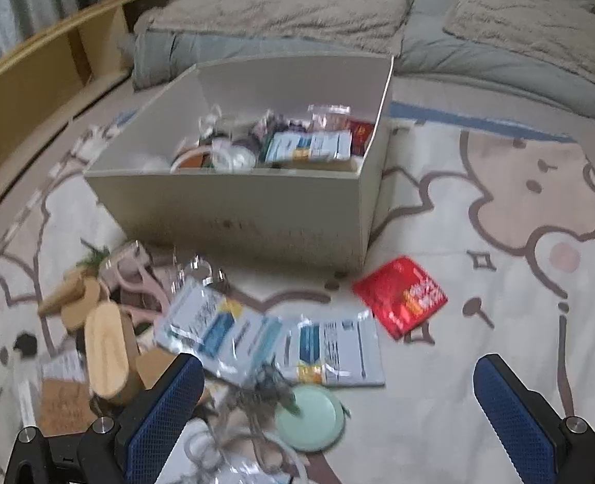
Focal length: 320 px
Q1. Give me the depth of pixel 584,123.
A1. Around 18.3 inches

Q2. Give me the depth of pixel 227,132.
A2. Around 16.9 inches

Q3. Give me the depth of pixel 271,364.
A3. Around 8.9 inches

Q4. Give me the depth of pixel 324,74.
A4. Around 15.6 inches

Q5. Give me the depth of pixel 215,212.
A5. Around 10.9 inches

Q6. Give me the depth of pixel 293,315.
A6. Around 10.5 inches

